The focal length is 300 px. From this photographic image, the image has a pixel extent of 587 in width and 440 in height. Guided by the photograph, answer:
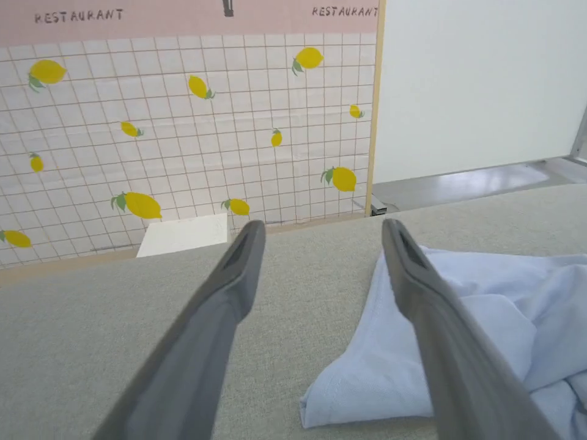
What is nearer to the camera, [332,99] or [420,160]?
[332,99]

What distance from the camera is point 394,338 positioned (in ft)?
0.816

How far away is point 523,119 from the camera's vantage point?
46.15 inches

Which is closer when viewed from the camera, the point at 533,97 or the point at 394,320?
the point at 394,320

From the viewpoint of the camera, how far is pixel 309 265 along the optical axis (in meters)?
0.349

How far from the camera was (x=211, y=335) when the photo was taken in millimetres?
70

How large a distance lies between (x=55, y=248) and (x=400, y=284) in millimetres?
1062

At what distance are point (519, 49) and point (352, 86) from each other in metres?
0.753

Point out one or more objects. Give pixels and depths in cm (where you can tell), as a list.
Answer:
- wall [166,152]: 79.6 cm
- pink band [166,14]

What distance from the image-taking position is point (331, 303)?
11.55 inches

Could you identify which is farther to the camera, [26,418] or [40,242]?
[40,242]

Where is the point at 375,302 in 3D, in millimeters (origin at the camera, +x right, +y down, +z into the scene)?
(79, 79, 285)

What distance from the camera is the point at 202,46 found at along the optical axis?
690 millimetres

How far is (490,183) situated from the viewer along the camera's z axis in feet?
4.252

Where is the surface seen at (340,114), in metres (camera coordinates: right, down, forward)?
(0.132, -0.302, 0.835)

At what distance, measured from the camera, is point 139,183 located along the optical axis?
2.701 feet

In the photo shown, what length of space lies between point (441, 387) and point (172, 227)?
90.1cm

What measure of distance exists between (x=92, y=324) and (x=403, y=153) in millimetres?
1100
